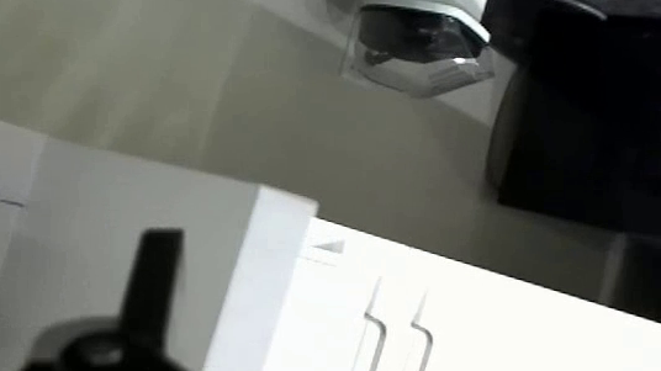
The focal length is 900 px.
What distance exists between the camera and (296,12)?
119.0 cm

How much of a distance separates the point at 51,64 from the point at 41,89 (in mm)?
29

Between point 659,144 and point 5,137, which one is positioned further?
point 659,144

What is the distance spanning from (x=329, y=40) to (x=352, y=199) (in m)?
0.240

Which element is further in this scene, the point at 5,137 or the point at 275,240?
the point at 5,137

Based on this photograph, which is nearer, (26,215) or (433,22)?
(26,215)

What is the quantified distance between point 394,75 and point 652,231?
54.5cm

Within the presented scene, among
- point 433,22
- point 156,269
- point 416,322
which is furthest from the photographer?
point 433,22

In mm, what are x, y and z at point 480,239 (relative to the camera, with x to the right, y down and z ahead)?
(256, 93, 1593)

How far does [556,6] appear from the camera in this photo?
158.3cm

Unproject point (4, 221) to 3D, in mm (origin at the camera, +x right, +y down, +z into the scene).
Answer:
(-218, 24, 590)

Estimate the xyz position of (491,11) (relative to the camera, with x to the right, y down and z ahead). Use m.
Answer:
(0.276, -0.303, 1.591)

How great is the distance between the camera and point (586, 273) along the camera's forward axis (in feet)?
6.217

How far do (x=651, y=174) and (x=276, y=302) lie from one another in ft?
4.494

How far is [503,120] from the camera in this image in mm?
1602

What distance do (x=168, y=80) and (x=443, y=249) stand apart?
638mm

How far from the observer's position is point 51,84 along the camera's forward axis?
3.113 feet

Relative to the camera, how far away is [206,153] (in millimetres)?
1121

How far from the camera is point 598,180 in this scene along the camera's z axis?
158.0cm

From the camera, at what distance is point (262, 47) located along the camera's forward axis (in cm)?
115.7

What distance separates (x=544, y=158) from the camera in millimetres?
1649

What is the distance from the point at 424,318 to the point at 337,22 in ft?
1.520

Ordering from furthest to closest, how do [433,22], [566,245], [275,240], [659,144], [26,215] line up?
1. [566,245]
2. [659,144]
3. [433,22]
4. [26,215]
5. [275,240]
